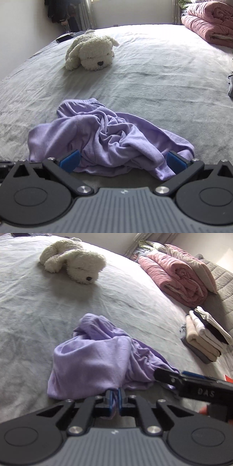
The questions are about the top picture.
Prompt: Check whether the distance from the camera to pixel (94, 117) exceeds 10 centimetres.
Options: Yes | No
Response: Yes

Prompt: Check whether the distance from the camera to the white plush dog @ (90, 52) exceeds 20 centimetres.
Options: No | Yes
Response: Yes

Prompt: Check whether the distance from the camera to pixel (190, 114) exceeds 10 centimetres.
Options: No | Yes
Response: Yes

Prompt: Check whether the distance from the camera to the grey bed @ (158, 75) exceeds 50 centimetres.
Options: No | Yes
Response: No

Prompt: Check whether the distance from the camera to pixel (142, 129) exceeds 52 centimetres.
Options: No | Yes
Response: No

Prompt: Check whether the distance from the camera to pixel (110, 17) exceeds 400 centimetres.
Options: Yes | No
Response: No

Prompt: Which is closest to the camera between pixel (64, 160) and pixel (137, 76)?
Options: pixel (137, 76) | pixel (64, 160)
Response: pixel (64, 160)

